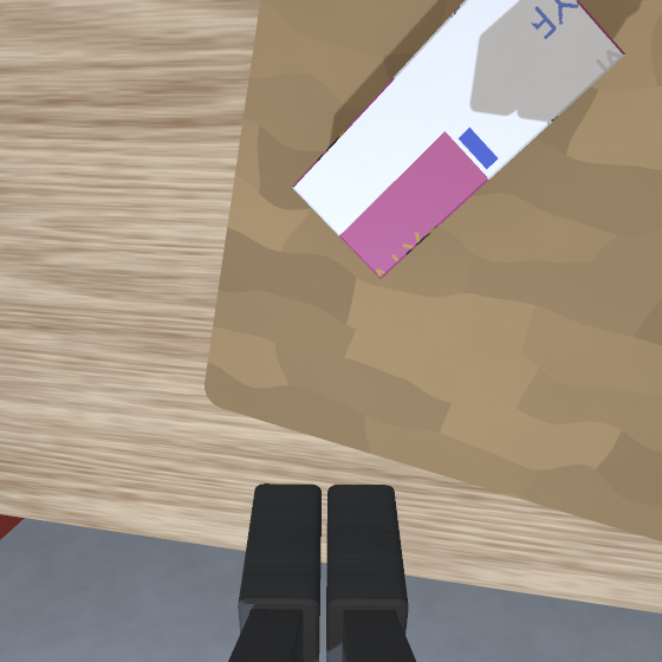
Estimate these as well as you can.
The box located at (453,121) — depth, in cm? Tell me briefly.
Maybe 21.1 centimetres.
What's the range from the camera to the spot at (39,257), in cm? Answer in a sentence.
Its depth is about 32.7 centimetres.
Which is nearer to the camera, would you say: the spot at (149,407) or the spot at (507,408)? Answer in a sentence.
I'd say the spot at (507,408).
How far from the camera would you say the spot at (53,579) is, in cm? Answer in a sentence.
The camera is 73.9 centimetres from the spot at (53,579).
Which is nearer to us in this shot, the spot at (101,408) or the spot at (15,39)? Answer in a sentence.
The spot at (15,39) is nearer.
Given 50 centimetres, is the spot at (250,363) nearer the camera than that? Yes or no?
Yes.
